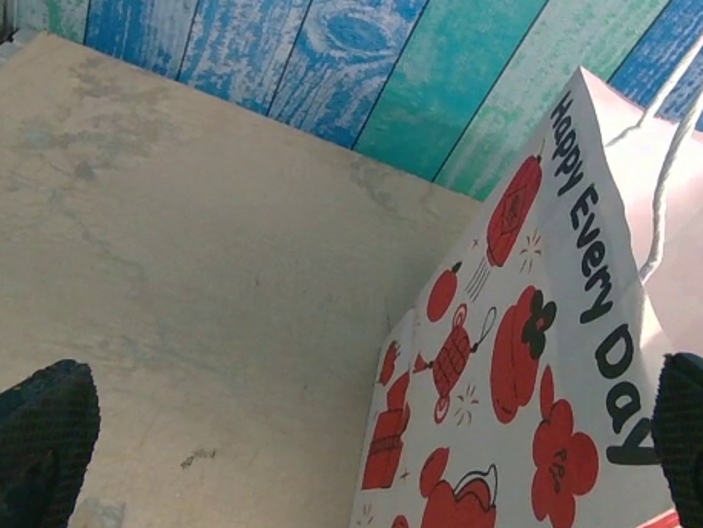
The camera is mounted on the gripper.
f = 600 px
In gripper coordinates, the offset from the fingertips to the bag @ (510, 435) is 52 millimeters to the right, 116 millimeters down and 89 millimeters forward.
